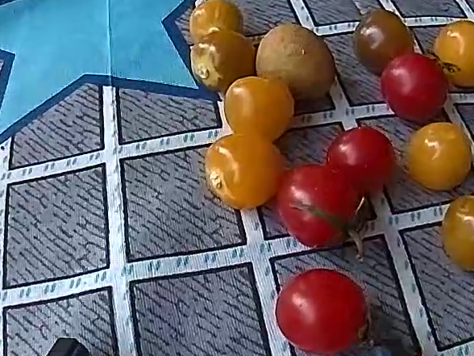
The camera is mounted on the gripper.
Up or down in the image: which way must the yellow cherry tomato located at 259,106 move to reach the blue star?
Up.
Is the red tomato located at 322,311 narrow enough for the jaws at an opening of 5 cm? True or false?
True.
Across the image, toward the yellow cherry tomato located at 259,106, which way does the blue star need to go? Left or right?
Right.
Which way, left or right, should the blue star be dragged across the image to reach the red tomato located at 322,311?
Right.
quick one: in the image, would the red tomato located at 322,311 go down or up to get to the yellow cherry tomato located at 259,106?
Up.
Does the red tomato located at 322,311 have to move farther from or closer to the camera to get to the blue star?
Farther.
